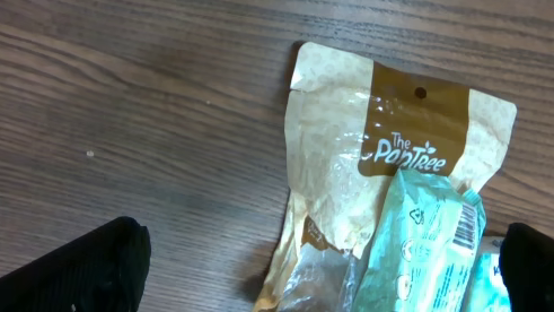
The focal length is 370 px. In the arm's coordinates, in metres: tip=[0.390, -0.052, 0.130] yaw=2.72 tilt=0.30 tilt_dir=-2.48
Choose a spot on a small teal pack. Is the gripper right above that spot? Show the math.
Small teal pack: at (429, 232)
Going straight down, the gripper lands at: (291, 134)
Offset right in the image ≈ 0.074 m
Offset up in the image ≈ -0.052 m
Image right, in the arm's axes = (cos(yaw), sin(yaw)) = (cos(2.72), sin(2.72)) = (-0.912, 0.409)
Image up, in the arm's axes = (-sin(yaw), cos(yaw)) = (-0.409, -0.912)
Move = offset right × image right + offset up × image up = 0.074 × (-0.912, 0.409) + (-0.052) × (-0.409, -0.912) = (-0.046, 0.078) m
Goal = tip + move = (0.390, -0.052) + (-0.046, 0.078) = (0.344, 0.026) m
Length of the move = √((-0.046)² + 0.078²) = 0.091 m
Lined up (within 0.02 m)? 0.091 ≥ 0.02, so no
